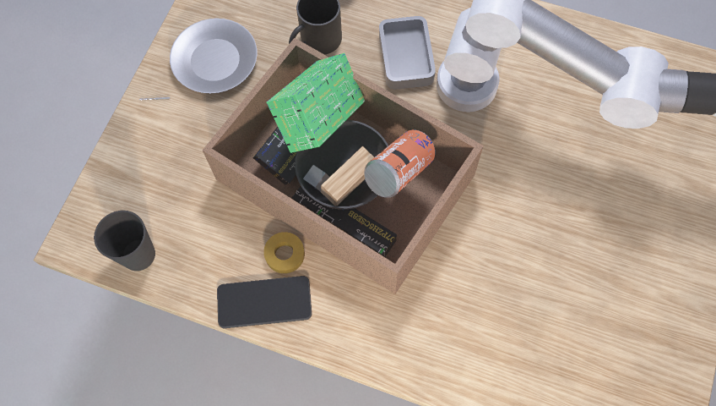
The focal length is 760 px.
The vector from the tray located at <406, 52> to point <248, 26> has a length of 0.31 metres.
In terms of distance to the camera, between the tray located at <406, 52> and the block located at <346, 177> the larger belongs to the tray.
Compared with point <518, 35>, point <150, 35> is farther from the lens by 1.08 metres.
